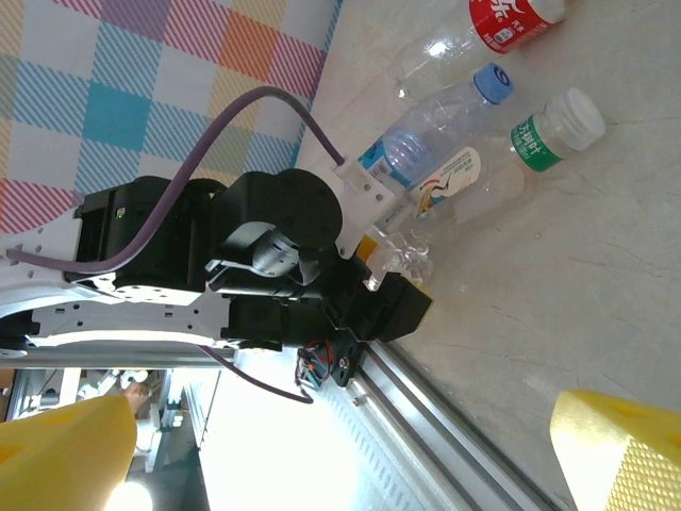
(1) distance pixel <501, 433> and pixel <48, 450>
1: 170 mm 2: 681 mm 3: 340 mm
Solution: 3
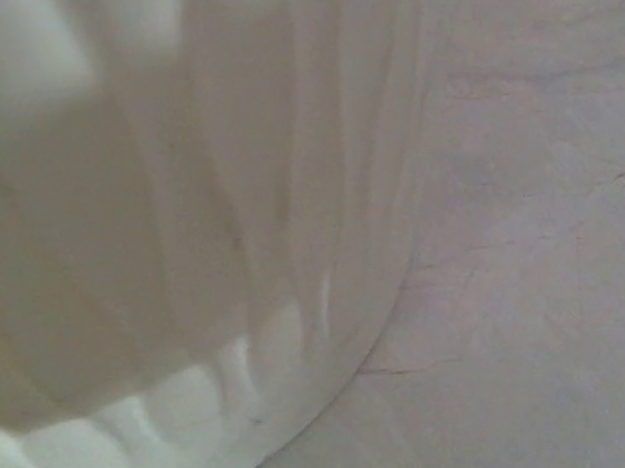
(2) distance pixel <577, 453> and pixel <112, 361>
1: 274 mm 2: 180 mm 3: 78 mm 4: 118 mm
Solution: 4
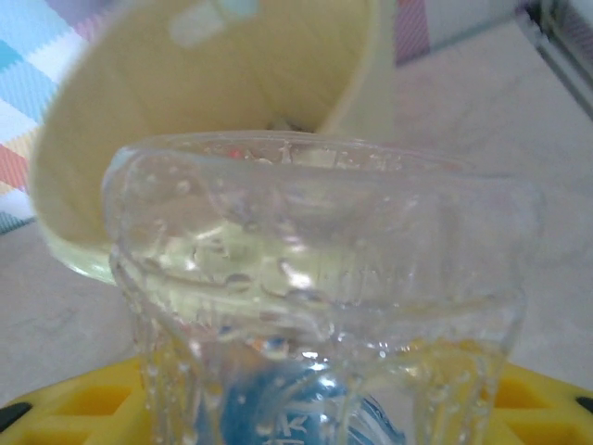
(3) distance pixel <188, 69> and pixel <130, 323>
1: 131 mm 2: 388 mm 3: 226 mm 4: 76 mm
Solution: 2
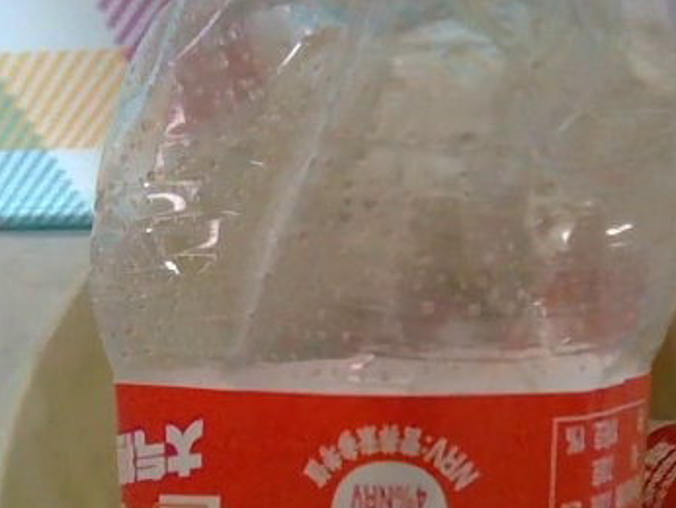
(4) distance pixel <256, 378> and pixel <401, 462>
1: 30 mm 2: 15 mm
Solution: 2
